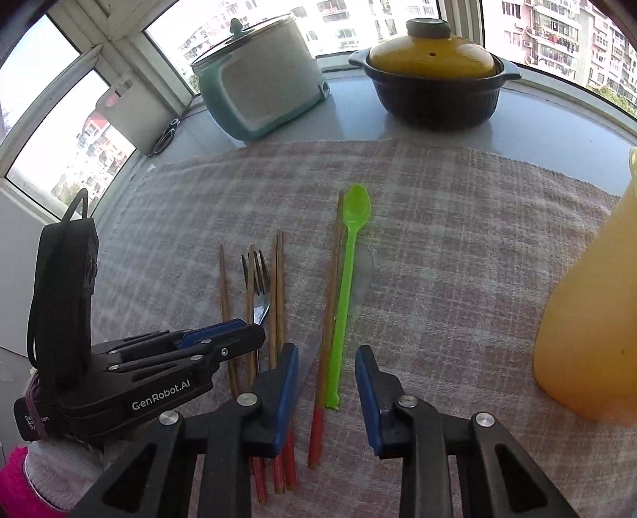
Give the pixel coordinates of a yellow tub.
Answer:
[608,310]

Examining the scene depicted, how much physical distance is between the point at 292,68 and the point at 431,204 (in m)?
0.259

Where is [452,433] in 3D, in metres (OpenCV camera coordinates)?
(0.042, 0.054, 0.060)

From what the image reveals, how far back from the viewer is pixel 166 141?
0.523 meters

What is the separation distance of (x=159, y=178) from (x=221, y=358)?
1.458 feet

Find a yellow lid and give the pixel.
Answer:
(433, 63)

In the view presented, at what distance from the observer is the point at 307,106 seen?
1.097 ft

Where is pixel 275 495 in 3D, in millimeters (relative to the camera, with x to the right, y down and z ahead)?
(-34, 180, 136)

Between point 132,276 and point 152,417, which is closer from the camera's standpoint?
point 152,417

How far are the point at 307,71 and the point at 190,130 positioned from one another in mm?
339

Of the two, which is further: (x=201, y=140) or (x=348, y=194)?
(x=201, y=140)

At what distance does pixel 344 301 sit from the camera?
0.601ft

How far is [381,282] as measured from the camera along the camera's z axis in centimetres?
19.1

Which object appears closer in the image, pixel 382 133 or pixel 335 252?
pixel 335 252

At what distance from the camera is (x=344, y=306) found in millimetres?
182

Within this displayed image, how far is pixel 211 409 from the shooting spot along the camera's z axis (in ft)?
0.613

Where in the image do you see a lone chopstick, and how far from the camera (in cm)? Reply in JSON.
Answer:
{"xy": [330, 294], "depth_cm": 19.2}

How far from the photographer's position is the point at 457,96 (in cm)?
18.7

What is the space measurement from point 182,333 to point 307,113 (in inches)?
13.11

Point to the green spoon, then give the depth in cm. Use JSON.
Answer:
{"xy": [350, 264], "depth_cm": 19.3}

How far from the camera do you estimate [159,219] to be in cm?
35.1
